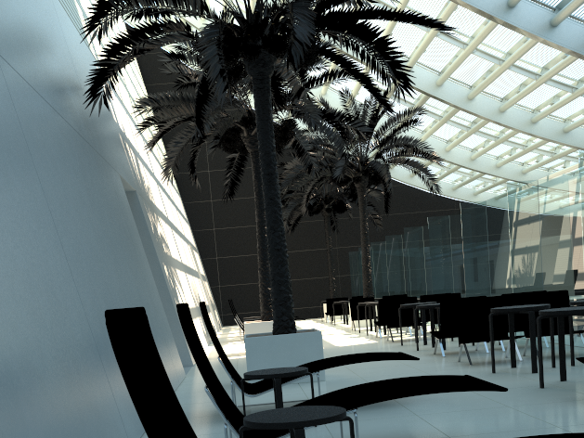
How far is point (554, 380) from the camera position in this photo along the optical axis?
8454 millimetres

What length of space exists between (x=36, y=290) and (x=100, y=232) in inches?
145

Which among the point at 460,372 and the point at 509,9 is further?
the point at 509,9

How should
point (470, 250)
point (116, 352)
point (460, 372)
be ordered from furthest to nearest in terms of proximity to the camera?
point (470, 250)
point (460, 372)
point (116, 352)

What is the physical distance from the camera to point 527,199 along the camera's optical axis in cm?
1354

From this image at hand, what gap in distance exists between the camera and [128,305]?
8.97 metres

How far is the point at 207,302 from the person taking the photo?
2826 centimetres

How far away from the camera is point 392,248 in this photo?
24800 millimetres

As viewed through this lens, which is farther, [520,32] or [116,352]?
[520,32]

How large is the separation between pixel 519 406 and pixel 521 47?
13.9 metres

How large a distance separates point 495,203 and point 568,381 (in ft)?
25.6

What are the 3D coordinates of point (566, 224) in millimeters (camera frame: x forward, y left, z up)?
(12406, -4113, -94)

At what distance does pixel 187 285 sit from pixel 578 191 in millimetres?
10819

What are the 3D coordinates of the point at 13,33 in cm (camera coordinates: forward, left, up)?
(770, 250, 162)

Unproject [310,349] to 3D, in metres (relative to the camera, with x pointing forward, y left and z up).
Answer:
(10.29, -0.24, -1.66)

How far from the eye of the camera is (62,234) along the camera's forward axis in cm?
667

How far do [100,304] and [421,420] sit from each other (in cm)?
302

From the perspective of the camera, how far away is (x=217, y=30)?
33.0 ft

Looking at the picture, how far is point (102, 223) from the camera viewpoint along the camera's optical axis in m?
9.17

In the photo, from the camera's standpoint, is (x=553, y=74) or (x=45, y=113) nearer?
(x=45, y=113)

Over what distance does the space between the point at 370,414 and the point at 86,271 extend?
9.34ft

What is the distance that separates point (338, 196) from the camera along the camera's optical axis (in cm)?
3375

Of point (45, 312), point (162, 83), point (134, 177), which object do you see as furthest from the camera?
point (162, 83)
